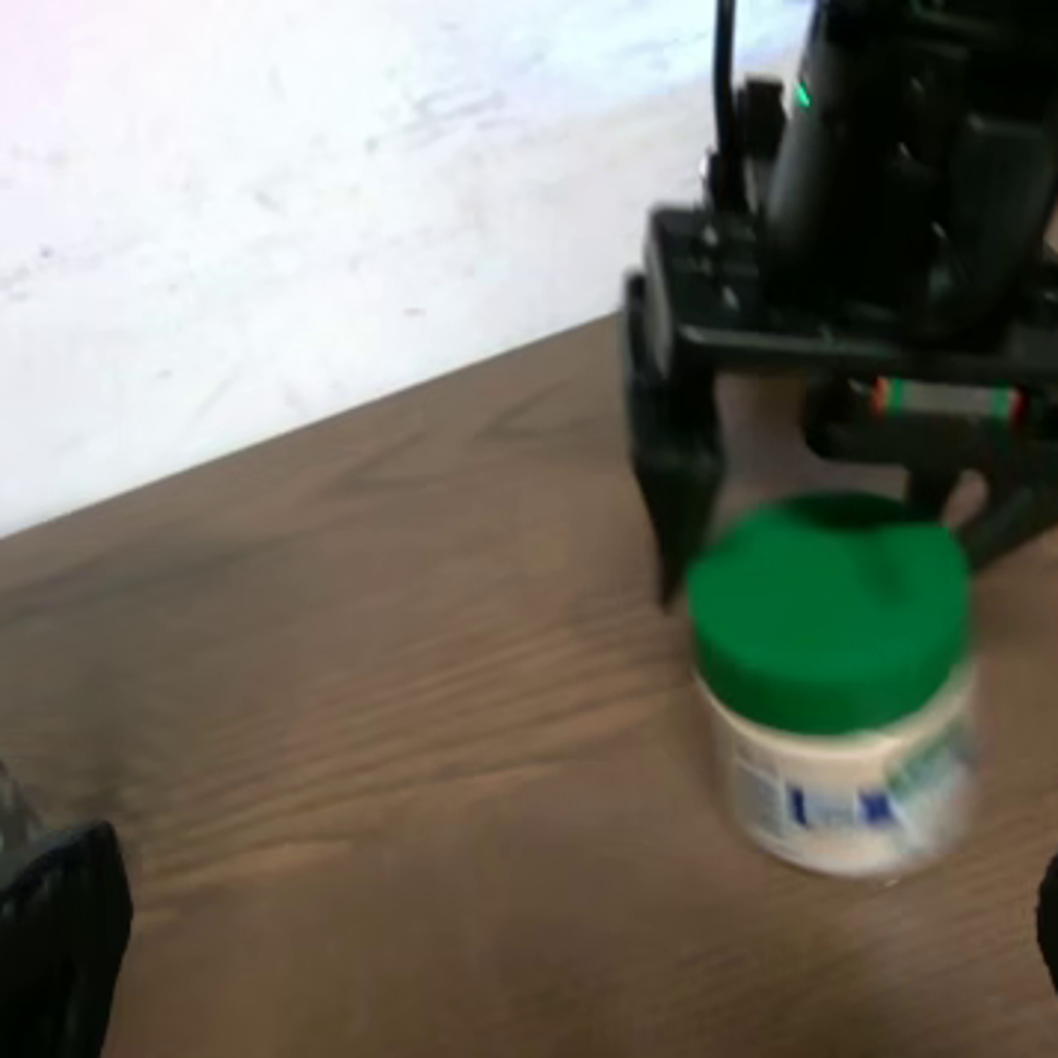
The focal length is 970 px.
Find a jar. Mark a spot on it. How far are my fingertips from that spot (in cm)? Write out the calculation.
Where the fingertips would meet: at (566, 875), depth ≈ 9.5 cm
Jar: at (828, 588), depth ≈ 23.3 cm
Ahead = object depth - fingertip depth = 23.3 - 9.5 = 13.8 cm
Right of the fingertips ≈ 6.2 cm
Down from the fingertips ≈ -2.1 cm
Total distance = √(ahead² + right² + down²) = √(13.8² + 6.2² + (-2.1)²) = 15.3 cm
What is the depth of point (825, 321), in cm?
19.7
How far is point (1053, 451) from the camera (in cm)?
20.9
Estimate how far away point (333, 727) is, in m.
0.37
